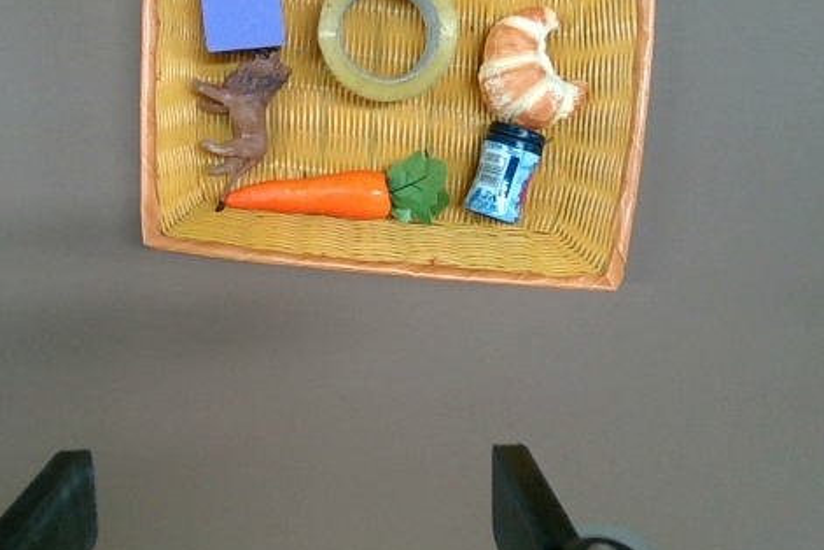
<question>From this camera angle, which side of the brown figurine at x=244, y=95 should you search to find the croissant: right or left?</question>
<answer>right</answer>
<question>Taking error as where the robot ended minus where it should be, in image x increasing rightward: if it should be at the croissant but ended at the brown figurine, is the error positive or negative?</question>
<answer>negative</answer>
